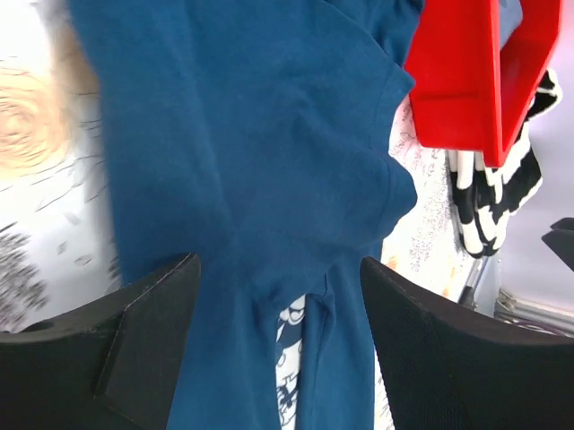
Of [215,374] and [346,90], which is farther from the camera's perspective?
[346,90]

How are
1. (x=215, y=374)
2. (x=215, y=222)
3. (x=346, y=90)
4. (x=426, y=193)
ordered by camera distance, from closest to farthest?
(x=215, y=222)
(x=215, y=374)
(x=346, y=90)
(x=426, y=193)

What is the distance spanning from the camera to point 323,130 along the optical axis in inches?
8.67

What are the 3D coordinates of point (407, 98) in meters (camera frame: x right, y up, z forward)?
(0.120, 0.113, 0.327)

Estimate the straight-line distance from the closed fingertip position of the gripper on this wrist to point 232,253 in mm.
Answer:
38

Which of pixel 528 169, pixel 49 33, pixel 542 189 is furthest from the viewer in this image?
pixel 542 189

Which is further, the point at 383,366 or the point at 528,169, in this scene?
the point at 528,169

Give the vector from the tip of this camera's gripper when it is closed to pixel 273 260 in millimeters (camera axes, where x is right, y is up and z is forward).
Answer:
(-2, -6, 50)

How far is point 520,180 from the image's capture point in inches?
20.66

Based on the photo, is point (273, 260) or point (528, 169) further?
point (528, 169)

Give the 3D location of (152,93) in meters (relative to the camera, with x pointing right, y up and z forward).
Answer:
(-0.048, 0.047, 0.132)

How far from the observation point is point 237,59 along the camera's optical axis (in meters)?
0.174

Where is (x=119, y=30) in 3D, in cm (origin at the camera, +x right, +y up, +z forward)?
(-5.6, 6.6, 12.2)

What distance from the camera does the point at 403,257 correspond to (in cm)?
37.7

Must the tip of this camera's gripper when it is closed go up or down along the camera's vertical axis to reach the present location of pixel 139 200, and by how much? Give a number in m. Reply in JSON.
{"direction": "up", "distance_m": 0.025}

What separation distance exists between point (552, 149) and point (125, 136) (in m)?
0.652

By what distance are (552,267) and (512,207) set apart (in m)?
0.307

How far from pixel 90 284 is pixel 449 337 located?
13.3cm

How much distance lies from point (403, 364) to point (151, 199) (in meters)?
0.109

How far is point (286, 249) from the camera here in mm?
206

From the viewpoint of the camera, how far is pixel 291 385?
10.16 inches

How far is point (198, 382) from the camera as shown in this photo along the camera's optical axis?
7.26 inches

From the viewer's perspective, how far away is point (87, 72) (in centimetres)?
13.0

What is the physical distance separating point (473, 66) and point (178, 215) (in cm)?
25.3

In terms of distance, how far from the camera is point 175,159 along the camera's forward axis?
0.467ft

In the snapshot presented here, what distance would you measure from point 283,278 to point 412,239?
231mm

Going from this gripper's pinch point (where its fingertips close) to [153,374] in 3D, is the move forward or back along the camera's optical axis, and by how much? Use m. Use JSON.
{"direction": "back", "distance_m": 0.050}
